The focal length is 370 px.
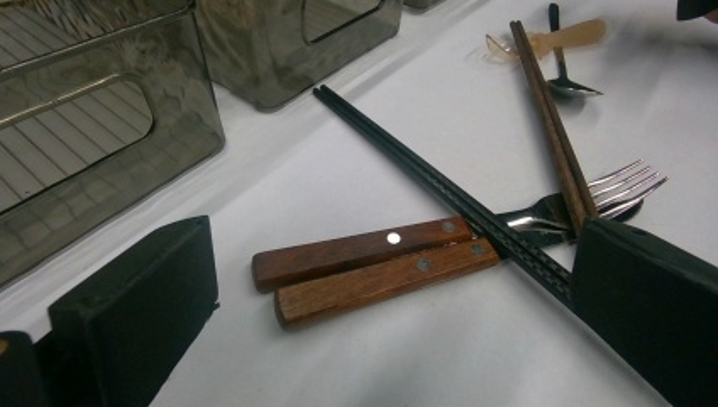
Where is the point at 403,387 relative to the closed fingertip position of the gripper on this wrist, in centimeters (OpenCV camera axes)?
(0.7, 6.0, 2.1)

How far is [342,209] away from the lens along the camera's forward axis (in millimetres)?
185

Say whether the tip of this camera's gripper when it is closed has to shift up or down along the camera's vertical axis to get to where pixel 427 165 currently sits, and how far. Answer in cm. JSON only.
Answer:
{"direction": "up", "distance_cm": 2.8}

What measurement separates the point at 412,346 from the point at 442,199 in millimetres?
77

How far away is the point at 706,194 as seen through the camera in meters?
0.211

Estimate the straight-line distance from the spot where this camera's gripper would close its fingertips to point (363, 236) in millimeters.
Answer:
51

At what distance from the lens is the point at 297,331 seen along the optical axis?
145mm

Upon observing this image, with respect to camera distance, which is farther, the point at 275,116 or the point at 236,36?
the point at 275,116

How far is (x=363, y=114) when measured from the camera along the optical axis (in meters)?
0.225

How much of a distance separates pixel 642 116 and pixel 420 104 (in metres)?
0.158

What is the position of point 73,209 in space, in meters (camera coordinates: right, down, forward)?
(-0.119, 0.002, 0.151)

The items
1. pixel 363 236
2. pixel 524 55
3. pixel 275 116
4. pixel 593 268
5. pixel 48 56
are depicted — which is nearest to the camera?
pixel 593 268

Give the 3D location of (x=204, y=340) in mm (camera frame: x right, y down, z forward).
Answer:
(-59, 52, 140)

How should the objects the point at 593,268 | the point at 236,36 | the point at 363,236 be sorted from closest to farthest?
the point at 593,268
the point at 363,236
the point at 236,36

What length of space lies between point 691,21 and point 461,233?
38.8 centimetres

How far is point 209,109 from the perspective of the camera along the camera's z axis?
0.595 feet

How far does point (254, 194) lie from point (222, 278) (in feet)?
0.157

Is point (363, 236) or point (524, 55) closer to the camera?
point (363, 236)

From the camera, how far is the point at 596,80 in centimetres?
28.1

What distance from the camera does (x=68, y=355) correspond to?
0.175 ft

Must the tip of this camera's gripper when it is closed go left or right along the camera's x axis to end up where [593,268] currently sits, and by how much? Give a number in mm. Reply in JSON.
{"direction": "right", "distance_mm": 41}

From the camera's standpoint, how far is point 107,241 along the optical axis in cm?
16.3

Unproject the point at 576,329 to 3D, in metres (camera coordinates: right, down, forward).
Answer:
(0.091, 0.053, 0.153)

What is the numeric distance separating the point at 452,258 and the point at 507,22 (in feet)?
0.891

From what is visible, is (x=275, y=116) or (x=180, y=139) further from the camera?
(x=275, y=116)

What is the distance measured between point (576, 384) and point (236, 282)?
0.141 metres

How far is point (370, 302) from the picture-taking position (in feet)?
0.475
